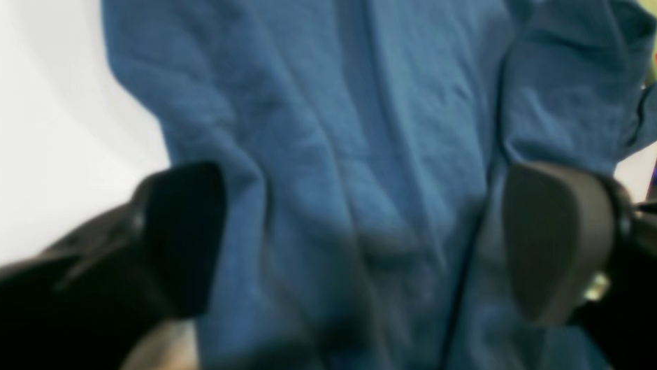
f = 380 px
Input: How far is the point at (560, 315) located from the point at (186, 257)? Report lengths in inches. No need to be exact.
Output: 3 inches
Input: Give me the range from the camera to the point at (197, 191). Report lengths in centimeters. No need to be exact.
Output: 9 centimeters
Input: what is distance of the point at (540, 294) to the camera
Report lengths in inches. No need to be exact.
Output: 3 inches
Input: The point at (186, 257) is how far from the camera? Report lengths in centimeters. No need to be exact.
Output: 8 centimeters
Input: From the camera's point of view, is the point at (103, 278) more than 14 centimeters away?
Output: nope
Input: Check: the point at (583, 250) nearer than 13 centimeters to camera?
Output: yep
